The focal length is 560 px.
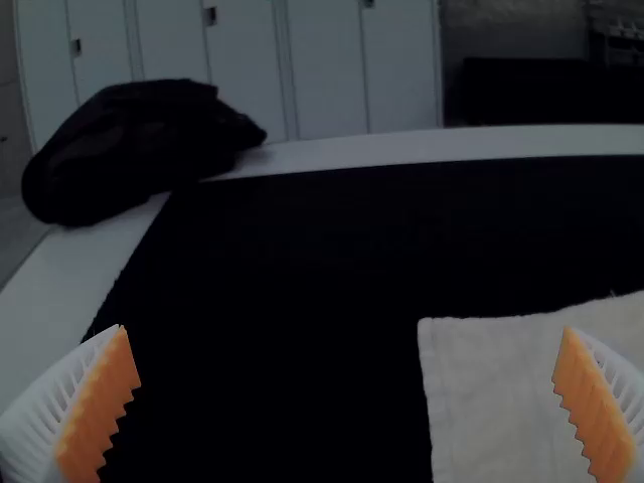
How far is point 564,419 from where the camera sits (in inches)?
13.76

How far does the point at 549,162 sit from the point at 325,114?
2.825 metres

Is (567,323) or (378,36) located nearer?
(567,323)

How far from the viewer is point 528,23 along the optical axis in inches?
146.66

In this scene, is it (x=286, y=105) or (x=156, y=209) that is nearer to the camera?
(x=156, y=209)

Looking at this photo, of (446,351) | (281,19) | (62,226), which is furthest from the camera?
(281,19)

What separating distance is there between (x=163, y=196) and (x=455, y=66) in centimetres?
344.1

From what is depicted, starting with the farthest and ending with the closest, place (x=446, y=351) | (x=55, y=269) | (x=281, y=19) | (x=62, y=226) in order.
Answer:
(x=281, y=19), (x=62, y=226), (x=55, y=269), (x=446, y=351)

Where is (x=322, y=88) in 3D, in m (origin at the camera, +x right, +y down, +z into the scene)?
(-0.186, -1.054, 3.453)

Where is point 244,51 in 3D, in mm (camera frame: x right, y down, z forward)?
(-687, -1279, 3296)

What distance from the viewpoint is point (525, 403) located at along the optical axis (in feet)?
1.220

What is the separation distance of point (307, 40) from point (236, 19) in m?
0.482

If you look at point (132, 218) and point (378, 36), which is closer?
point (132, 218)

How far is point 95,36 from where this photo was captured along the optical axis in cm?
315.8

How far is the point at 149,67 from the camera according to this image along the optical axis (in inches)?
129.96

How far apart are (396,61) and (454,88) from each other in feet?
2.308

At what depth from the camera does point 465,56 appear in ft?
12.567

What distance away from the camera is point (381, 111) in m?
3.548

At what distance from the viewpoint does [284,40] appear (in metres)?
3.282

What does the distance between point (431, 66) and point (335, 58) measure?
2.048 feet

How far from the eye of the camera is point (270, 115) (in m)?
3.516

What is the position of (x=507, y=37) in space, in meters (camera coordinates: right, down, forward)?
(1.187, -1.620, 3.774)

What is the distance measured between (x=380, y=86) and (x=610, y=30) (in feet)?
6.173
